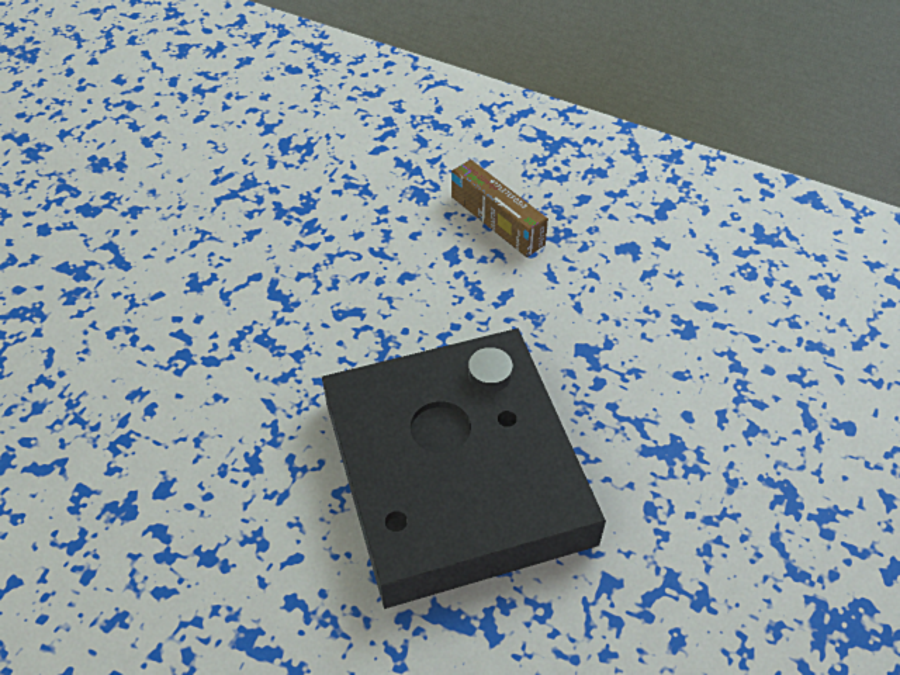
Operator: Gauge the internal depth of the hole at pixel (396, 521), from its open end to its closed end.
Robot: 0.7 centimeters
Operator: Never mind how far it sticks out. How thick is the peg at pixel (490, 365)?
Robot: 2.3 centimeters
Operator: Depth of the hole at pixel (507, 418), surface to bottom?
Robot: 0.9 centimeters
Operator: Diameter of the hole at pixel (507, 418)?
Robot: 1.0 centimeters
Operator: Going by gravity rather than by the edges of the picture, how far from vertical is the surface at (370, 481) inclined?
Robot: 90 degrees
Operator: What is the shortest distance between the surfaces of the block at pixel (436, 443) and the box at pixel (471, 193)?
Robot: 7.8 centimeters
